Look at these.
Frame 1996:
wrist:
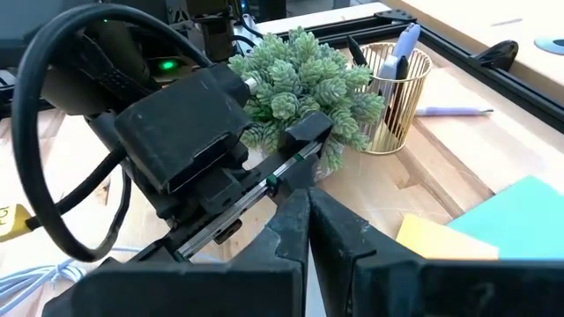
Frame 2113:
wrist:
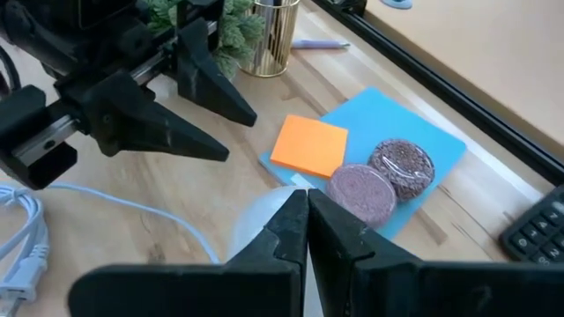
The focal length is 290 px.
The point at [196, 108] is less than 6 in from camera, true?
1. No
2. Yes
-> 1
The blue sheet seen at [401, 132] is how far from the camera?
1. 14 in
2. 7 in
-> 1
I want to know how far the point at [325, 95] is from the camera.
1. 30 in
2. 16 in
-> 2
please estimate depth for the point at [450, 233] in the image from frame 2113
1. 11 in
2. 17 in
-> 1
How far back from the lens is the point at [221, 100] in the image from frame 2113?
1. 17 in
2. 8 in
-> 2
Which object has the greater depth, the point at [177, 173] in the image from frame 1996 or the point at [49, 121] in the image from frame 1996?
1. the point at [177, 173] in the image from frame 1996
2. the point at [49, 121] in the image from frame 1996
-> 2
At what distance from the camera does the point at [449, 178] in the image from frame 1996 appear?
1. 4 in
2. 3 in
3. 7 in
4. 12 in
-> 4
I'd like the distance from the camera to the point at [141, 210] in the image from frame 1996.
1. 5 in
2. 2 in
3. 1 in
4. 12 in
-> 4
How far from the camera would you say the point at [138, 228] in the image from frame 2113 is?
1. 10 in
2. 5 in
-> 1
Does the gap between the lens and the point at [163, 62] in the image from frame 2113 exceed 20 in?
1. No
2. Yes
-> 1
